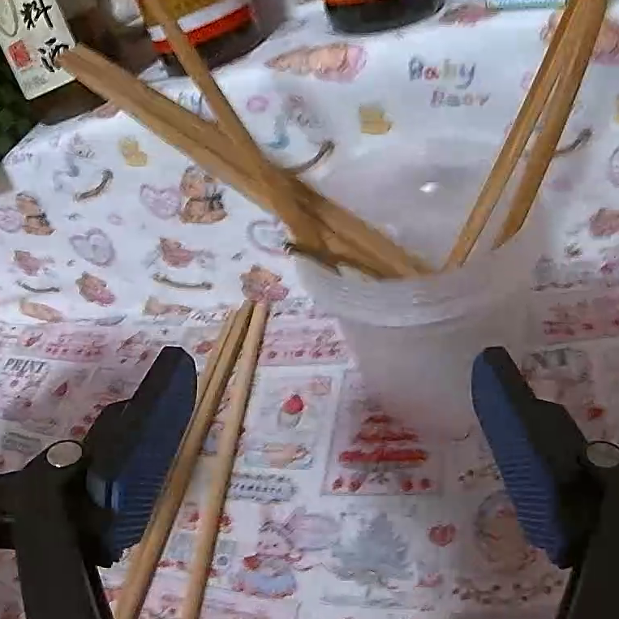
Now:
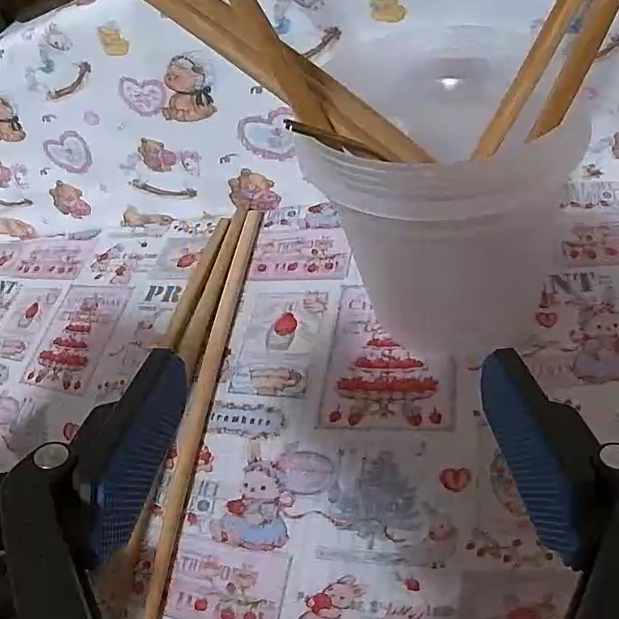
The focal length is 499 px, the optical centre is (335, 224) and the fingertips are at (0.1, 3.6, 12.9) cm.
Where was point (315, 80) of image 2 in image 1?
[307, 200]
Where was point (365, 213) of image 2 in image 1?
[355, 321]
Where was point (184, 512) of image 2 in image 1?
[207, 568]
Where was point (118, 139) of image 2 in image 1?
[139, 238]
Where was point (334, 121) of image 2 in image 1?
[325, 237]
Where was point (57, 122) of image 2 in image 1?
[82, 221]
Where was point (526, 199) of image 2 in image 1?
[499, 294]
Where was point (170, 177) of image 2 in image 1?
[187, 271]
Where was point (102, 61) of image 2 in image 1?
[123, 169]
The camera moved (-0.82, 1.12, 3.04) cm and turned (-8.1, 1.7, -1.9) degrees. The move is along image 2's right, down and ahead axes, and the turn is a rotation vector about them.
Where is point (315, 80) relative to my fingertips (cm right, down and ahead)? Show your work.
In image 1: (307, 200)
Lens distortion: too large to triangulate
Depth ≈ 14.8 cm
Right of the camera = (x − centre x) × depth / focal length = (315 − 335) × 14.8 / 499 = -0.6 cm
Down from the camera = (y − centre y) × depth / focal length = (80 − 224) × 14.8 / 499 = -4.3 cm
From the fingertips = (right, down, depth) − fingertips = (-0.6, -4.3, 14.8) − (0.1, 3.6, 12.9) = (-0.7, -7.9, 1.9) cm
Between the fingers? no
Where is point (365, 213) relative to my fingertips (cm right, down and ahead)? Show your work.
In image 1: (355, 321)
Lens distortion: small
With the camera's turn undone = (355, 321) rotated by (8.1, -1.7, 1.9) degrees = (338, 250)
Parallax in y = 250 − 213 = 37 px
Pixels from centre = 250 − 224 = 26 px
Depth = (focal length × move down − pixels from centre × move ahead) / parallax = (499 × 1.12 − 26 × 3.04) / 37 = (558.88 − 79.04) / 37 = 479.84 / 37 = 13.0 cm
Right of the camera = (x − centre x) × depth / focal length = (365 − 335) × 13.0 / 499 = 0.8 cm
Down from the camera = (y − centre y) × depth / focal length = (213 − 224) × 13.0 / 499 = -0.3 cm
From the fingertips = (right, down, depth) − fingertips = (0.8, -0.3, 13.0) − (0.1, 3.6, 12.9) = (0.7, -3.9, 0.1) cm
Between the fingers? no
